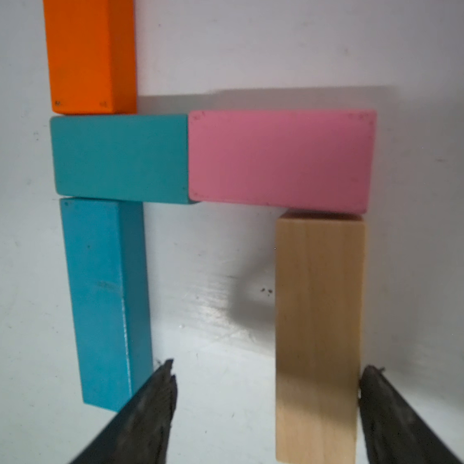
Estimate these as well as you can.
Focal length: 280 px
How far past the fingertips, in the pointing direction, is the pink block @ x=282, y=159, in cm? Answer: 2.6
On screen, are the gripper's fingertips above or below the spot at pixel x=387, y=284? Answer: below
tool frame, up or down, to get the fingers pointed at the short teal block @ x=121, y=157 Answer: up
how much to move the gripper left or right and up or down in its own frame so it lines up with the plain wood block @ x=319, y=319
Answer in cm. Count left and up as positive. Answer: [-1.5, +2.1]
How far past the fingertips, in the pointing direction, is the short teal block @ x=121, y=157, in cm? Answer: 3.9
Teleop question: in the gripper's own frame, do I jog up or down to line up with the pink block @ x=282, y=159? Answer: up
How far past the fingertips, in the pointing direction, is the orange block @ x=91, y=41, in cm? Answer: 5.1
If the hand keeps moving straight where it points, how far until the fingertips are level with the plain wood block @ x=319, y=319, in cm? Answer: 0.7
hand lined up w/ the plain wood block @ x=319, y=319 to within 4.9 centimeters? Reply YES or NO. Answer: YES
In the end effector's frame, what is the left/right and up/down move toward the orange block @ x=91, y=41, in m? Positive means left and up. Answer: [+0.064, +0.098]
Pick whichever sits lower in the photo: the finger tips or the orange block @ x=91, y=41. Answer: the finger tips
